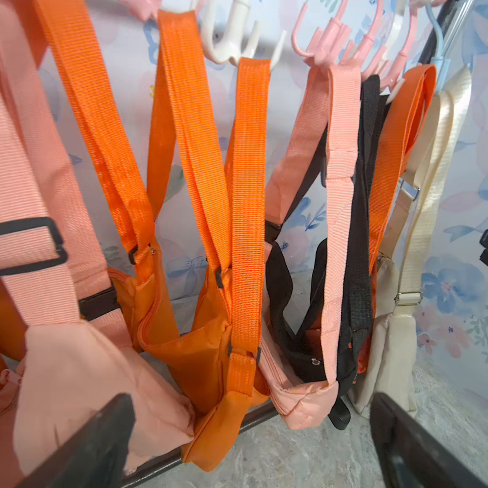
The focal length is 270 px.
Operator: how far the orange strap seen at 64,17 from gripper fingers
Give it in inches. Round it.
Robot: 9 in
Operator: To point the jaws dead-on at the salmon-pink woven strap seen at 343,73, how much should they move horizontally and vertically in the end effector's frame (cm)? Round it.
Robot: 8 cm to the right and 11 cm up
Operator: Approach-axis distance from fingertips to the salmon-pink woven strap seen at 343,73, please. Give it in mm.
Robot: 228 mm
